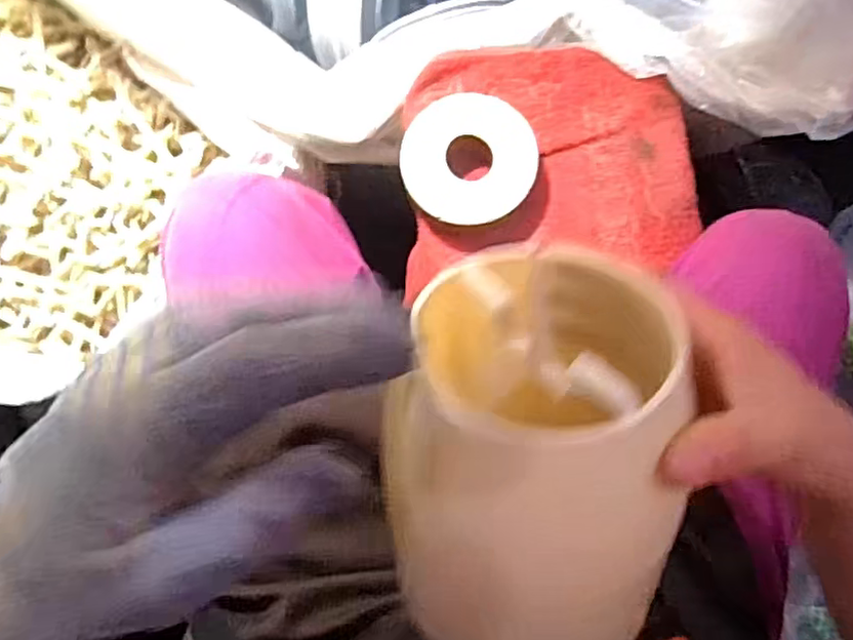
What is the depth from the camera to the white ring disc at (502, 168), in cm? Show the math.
Opposite edges: (399, 159), (540, 159)
Actual size across the line of sight: about 10.7 cm
Size in pixels = 540 - 399 = 141 px
Focal length: about 610 px
Distance from the camera = focal length * actual size / size in pixels = 610 * 10.7 / 141 = 46.3 cm
